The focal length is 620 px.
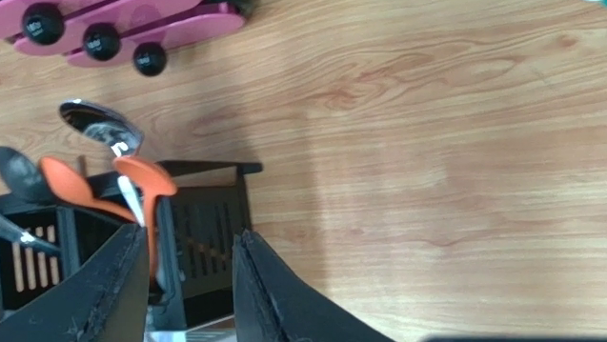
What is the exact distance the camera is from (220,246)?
42.8 centimetres

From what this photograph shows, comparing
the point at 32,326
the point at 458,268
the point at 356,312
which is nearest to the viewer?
the point at 32,326

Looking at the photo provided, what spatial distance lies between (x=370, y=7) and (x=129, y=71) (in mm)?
235

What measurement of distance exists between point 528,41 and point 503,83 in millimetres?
29

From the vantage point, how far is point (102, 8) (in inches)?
16.57

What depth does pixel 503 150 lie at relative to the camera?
0.43m

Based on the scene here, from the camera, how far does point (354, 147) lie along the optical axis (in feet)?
1.54

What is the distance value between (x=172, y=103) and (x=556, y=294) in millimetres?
329

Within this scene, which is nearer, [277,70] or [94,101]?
[277,70]

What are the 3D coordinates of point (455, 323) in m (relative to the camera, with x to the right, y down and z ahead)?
(0.099, 0.103, 0.440)

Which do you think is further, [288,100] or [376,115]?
[288,100]

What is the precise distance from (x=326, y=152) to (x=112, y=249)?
0.36m

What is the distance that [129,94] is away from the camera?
564 mm

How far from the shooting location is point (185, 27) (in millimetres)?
476

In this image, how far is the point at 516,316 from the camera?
424 millimetres

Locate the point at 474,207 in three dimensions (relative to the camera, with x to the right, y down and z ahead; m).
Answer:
(0.110, 0.024, 0.436)

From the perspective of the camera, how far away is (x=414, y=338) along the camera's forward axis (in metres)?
0.45

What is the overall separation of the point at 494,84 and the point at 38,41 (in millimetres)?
308

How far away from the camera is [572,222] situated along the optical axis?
1.353 ft

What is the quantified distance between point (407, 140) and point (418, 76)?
1.78 inches

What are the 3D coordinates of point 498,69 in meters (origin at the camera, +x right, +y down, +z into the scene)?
(0.124, -0.067, 0.431)

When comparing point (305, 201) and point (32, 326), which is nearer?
point (32, 326)

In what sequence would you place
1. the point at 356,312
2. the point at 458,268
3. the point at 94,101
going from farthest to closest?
the point at 94,101
the point at 356,312
the point at 458,268
